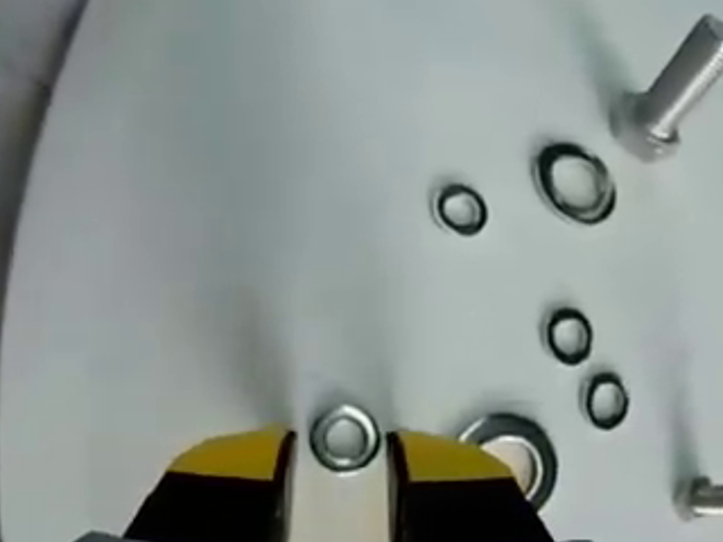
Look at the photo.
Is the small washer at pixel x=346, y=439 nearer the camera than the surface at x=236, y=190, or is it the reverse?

small washer at pixel x=346, y=439

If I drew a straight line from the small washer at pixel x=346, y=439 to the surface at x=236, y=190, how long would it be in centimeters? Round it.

9

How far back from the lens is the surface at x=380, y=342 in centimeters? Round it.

14

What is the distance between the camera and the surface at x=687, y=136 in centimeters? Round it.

18

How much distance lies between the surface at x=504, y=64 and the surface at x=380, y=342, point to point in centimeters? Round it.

13

